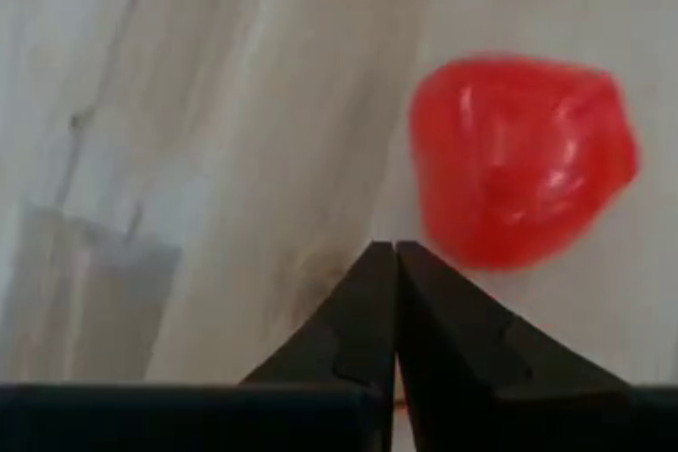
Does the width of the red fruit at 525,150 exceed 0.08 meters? no
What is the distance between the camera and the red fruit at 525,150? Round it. Maybe 0.13 meters.
